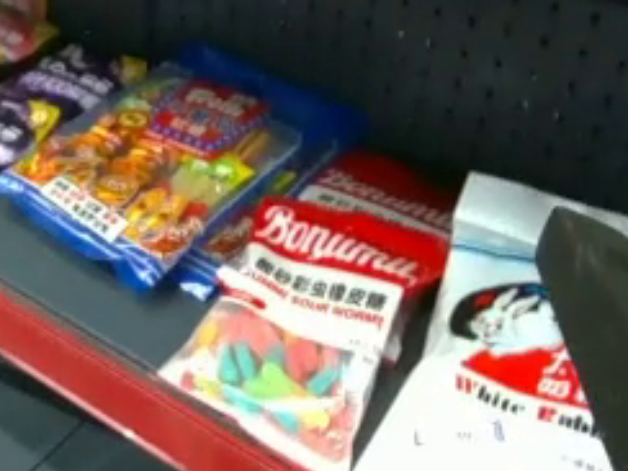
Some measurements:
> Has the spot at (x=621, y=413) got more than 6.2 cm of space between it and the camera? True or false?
True.
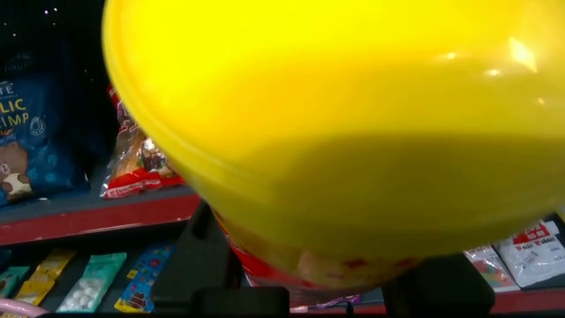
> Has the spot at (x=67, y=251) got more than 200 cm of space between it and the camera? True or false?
False.
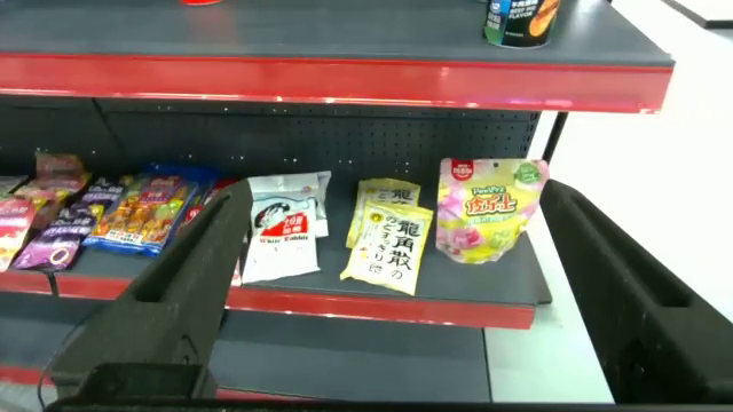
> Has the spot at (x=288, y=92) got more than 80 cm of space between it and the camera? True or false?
False.
